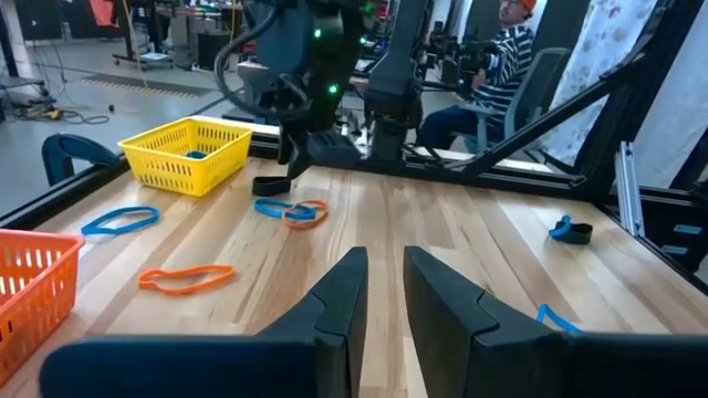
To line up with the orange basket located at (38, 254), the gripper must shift left.
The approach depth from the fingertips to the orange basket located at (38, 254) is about 133 mm.
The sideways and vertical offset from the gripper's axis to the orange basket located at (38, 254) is 243 mm to the left and 69 mm down.
